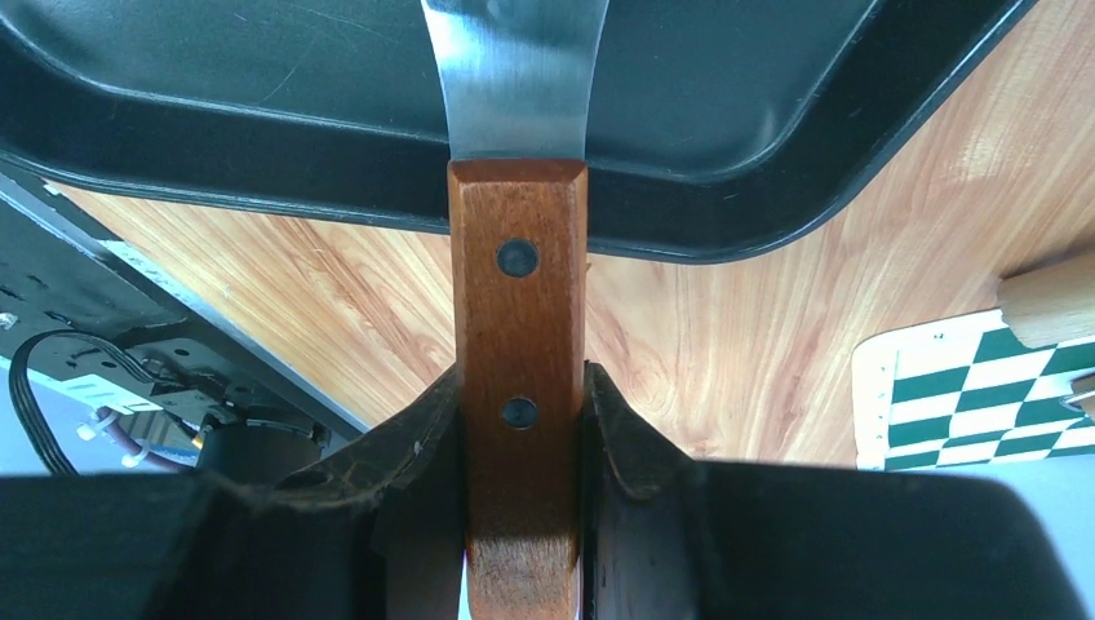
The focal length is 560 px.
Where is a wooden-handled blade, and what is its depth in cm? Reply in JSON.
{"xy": [514, 196], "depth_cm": 9.3}
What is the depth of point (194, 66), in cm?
14.5
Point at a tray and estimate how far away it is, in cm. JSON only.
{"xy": [240, 103], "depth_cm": 15.5}
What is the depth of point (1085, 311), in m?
0.20
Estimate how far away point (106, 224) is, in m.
0.19
